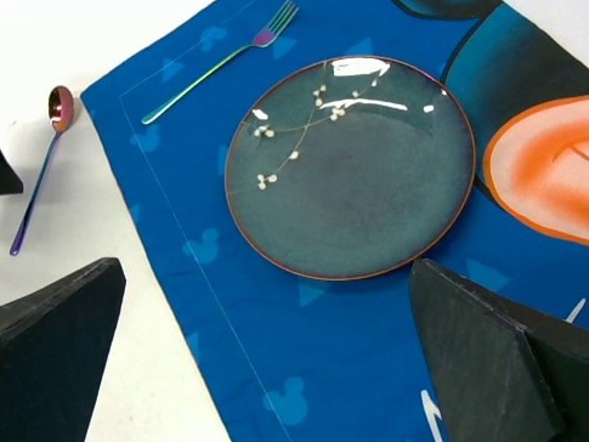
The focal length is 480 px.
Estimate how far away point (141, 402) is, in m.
0.413
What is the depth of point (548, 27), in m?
0.425
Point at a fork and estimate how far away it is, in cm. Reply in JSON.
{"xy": [268, 34], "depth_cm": 52.4}
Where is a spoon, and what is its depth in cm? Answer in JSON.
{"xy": [61, 98], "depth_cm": 56.6}
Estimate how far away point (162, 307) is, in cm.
44.1
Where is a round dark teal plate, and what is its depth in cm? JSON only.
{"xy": [349, 176], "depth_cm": 42.2}
